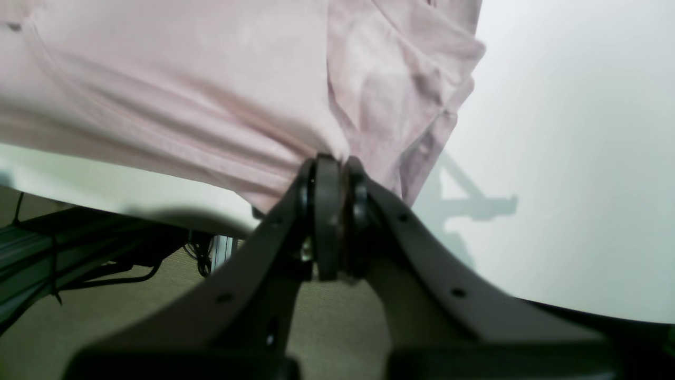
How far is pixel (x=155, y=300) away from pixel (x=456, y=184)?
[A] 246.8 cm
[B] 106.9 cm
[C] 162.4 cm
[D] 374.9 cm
[B]
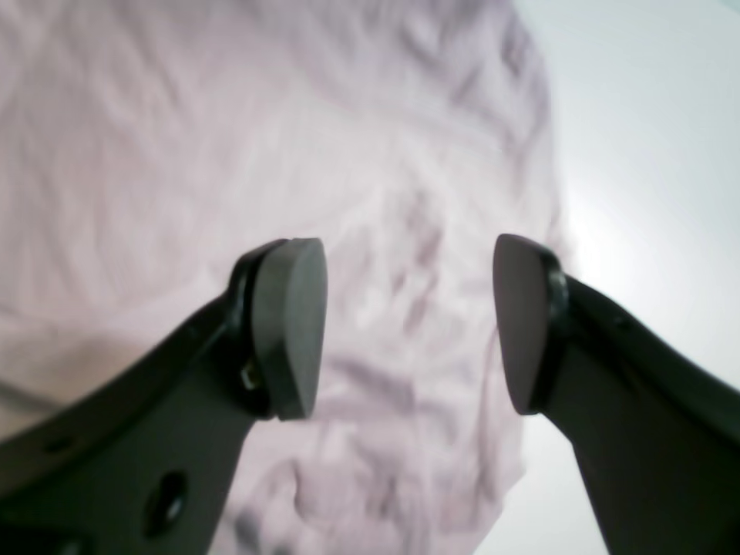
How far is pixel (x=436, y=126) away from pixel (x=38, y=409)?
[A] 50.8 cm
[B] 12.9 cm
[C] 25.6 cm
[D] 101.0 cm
[C]
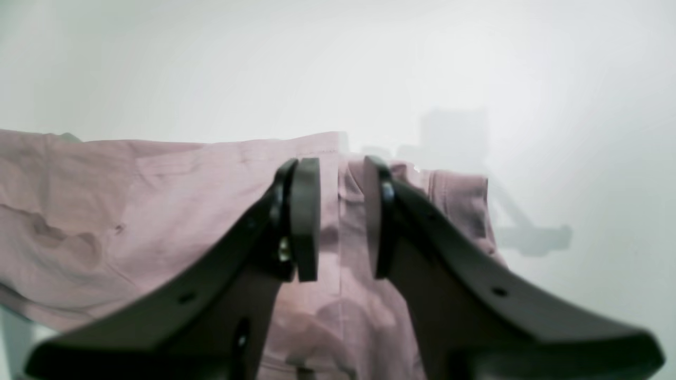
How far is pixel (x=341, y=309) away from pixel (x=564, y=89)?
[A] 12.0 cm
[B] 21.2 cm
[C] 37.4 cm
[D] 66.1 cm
[B]
